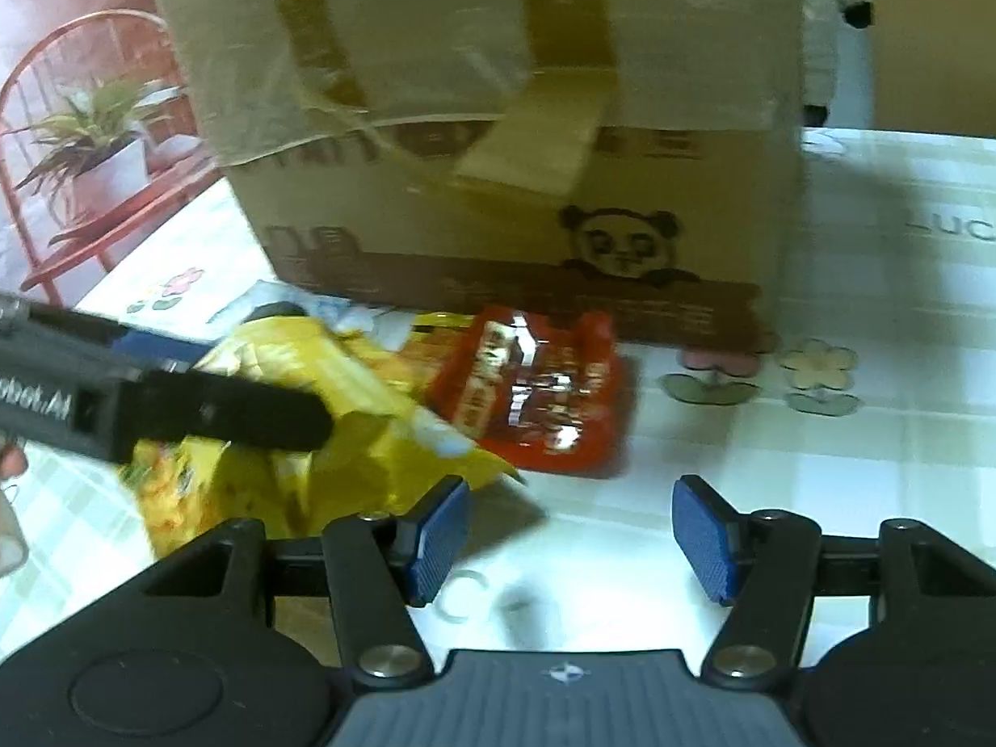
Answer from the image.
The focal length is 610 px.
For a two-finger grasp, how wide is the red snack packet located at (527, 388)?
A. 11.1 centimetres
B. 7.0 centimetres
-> B. 7.0 centimetres
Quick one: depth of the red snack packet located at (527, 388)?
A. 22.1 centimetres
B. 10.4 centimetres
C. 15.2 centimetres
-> A. 22.1 centimetres
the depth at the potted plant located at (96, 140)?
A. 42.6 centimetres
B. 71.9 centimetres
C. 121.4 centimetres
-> B. 71.9 centimetres
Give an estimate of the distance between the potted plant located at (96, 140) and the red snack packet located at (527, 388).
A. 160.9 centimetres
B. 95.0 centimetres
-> B. 95.0 centimetres
